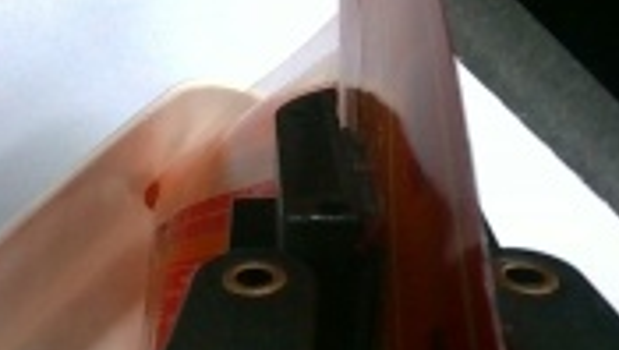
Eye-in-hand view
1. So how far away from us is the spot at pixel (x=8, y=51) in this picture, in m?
Depth: 0.298 m.
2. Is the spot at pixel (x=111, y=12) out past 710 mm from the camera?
No
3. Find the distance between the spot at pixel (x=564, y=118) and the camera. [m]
About 1.346 m.
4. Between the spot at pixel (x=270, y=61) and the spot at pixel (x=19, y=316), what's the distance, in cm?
~16.0 cm
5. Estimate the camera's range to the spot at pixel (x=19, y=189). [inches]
It's roughly 10.9 in from the lens.
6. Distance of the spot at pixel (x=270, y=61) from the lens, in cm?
35.2 cm, roughly.
